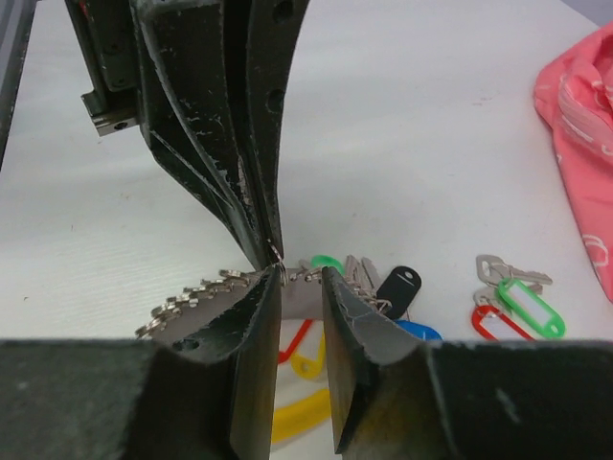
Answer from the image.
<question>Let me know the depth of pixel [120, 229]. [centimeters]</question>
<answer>27.5 cm</answer>
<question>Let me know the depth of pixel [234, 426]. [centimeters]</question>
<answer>6.2 cm</answer>
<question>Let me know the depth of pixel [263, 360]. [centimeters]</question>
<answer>8.4 cm</answer>
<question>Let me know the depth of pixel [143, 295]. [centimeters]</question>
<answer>24.5 cm</answer>
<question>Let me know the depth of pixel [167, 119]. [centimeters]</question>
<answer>15.0 cm</answer>
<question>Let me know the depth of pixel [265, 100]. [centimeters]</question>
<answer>13.2 cm</answer>
